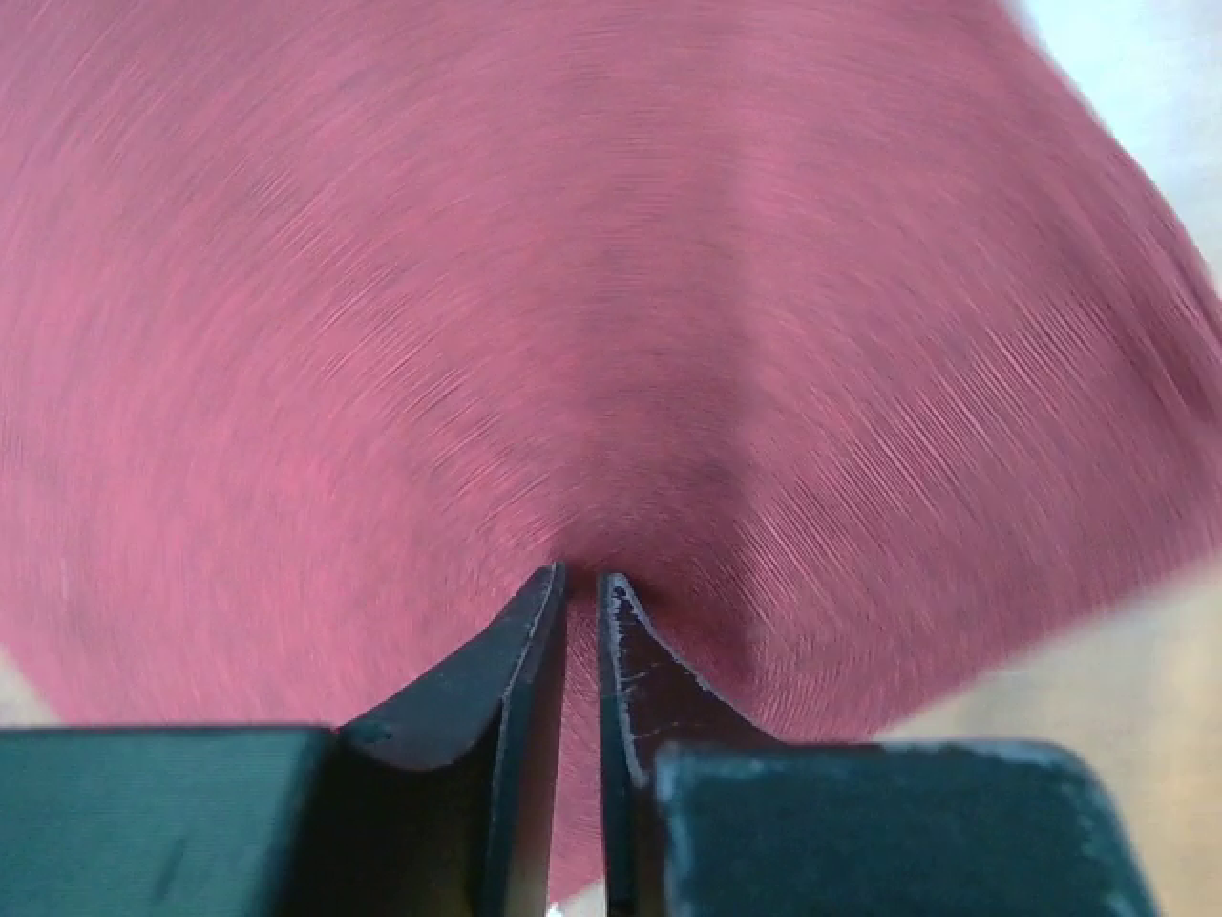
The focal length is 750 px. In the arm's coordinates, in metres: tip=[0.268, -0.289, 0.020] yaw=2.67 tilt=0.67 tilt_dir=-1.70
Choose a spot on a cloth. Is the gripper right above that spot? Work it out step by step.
Cloth: at (783, 310)
Going straight down, the gripper lands at: (582, 587)
Offset right in the picture ~ 0.036 m
Offset up in the picture ~ 0.054 m
Picture right, in the arm's axes = (cos(yaw), sin(yaw)) = (cos(2.67), sin(2.67)) = (-0.891, 0.454)
Picture up, in the arm's axes = (-sin(yaw), cos(yaw)) = (-0.454, -0.891)
Move = offset right * picture right + offset up * picture up = 0.036 * (-0.891, 0.454) + 0.054 * (-0.454, -0.891) = (-0.057, -0.032) m
Target = tip + move = (0.268, -0.289) + (-0.057, -0.032) = (0.211, -0.321) m
Length of the move = sqrt((-0.057)**2 + (-0.032)**2) = 0.065 m
Lined up (within 0.02 m)? 0.065 >= 0.02, so no
